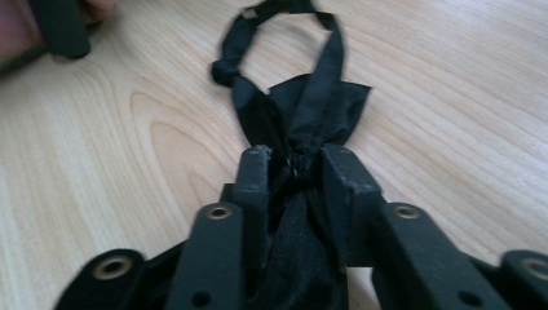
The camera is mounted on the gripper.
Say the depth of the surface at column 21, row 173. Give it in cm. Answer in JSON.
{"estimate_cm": 13.3}

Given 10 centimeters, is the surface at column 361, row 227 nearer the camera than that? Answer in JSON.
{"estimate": true}

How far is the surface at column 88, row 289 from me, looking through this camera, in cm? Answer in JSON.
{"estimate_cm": 5.1}

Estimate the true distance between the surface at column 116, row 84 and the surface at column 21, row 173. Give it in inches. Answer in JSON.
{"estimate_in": 2.5}

